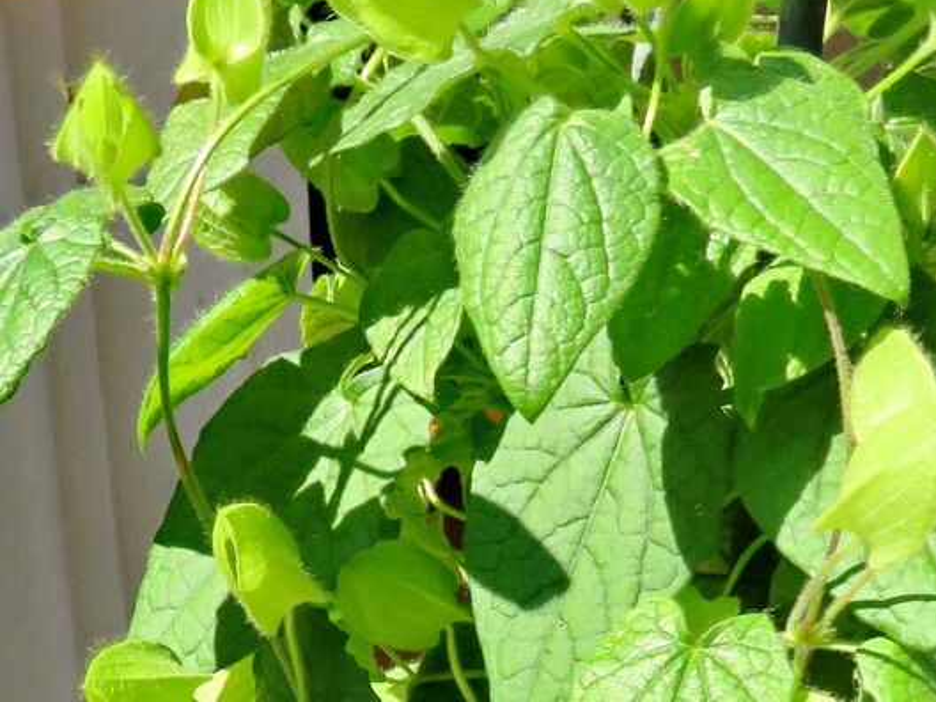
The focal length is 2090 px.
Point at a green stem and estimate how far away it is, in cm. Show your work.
Pixel: (167, 408)
Endpoints: (156, 273), (206, 536)
Size in pixels = sqrt((206 - 156)**2 + (536 - 273)**2) = 268 px
Real size ~ 6.5 cm
Depth = focal length * real size / size in pixels = 2090 * 6.5 / 268 = 50.7 cm
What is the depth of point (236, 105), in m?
0.506
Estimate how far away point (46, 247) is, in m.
0.487
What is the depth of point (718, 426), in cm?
49.0
